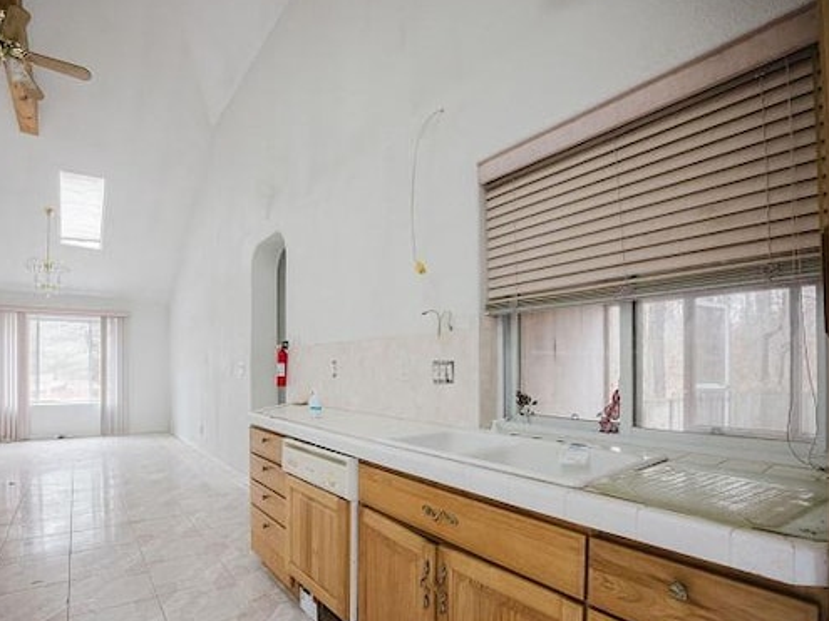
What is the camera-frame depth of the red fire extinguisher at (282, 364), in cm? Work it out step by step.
Edge pixels: (283, 341), (280, 387)
Physical span across the line of sight ≈ 37.8 cm
Span in pixels = sqrt((283 - 280)^2 + (387 - 341)^2) = 46 px
Focal length ≈ 440 px
Depth = focal length * physical span / span in pixels = 440 * 37.8 / 46 = 361.6 cm
